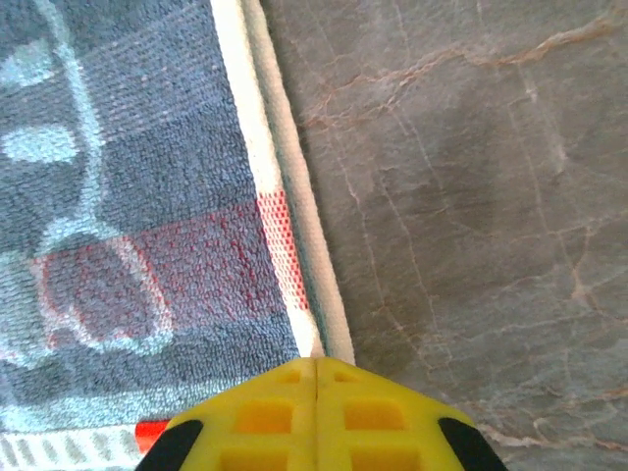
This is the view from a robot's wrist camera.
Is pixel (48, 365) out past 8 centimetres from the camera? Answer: Yes
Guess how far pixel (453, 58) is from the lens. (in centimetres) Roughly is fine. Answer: Around 8 centimetres.
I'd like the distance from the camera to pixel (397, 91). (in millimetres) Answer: The camera is 87 millimetres from pixel (397, 91).
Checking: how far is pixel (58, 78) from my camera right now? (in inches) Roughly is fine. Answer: The depth is 4 inches.
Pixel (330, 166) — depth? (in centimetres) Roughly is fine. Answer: Looks like 9 centimetres.
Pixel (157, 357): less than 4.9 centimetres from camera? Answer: No
